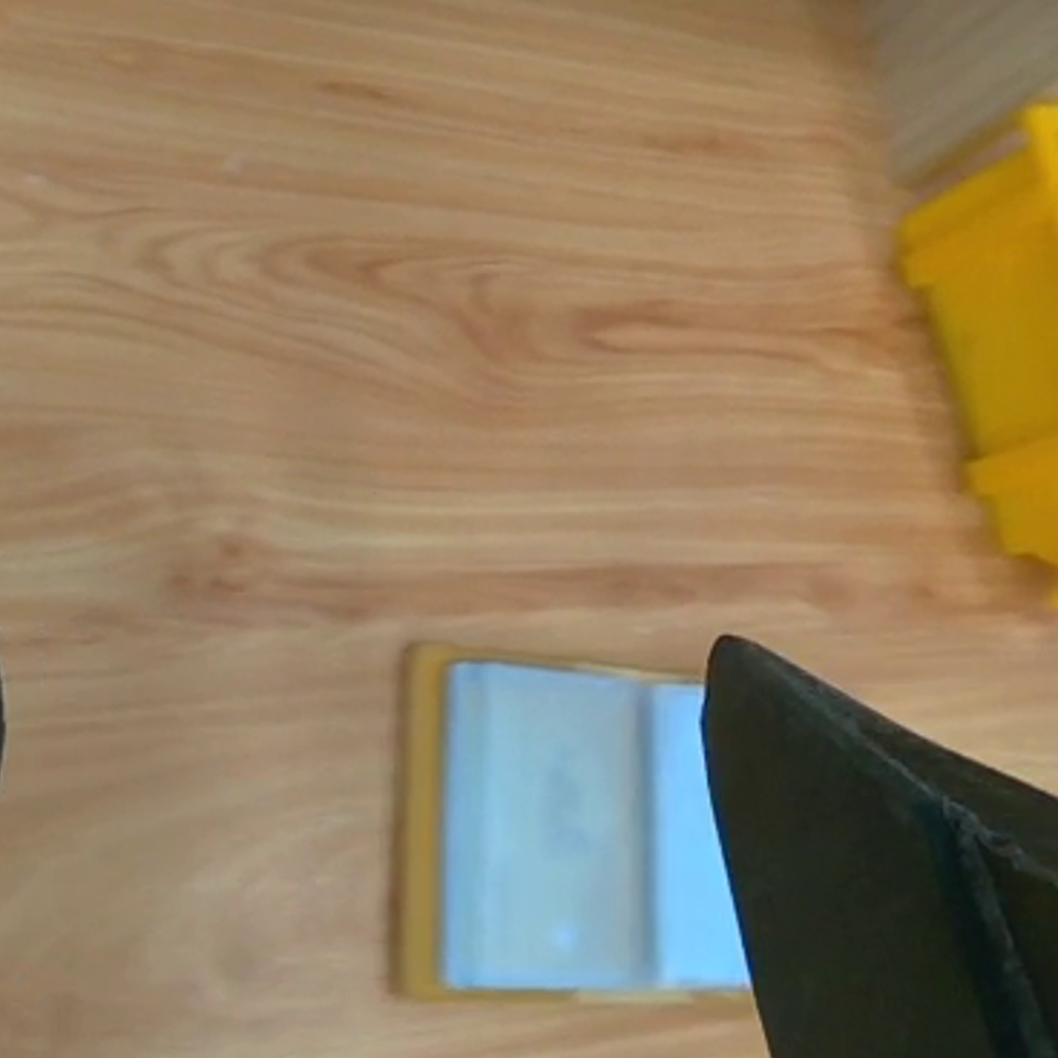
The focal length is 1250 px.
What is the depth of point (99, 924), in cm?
33.0
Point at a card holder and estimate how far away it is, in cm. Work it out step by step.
Pixel: (550, 820)
Endpoints: (575, 668), (575, 993)
Size in pixels = 993 − 668 = 325 px
Actual size ≈ 9.6 cm
Distance = focal length × actual size / size in pixels = 1250 × 9.6 / 325 = 36.9 cm
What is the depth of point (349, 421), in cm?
39.7
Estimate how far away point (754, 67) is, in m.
0.51
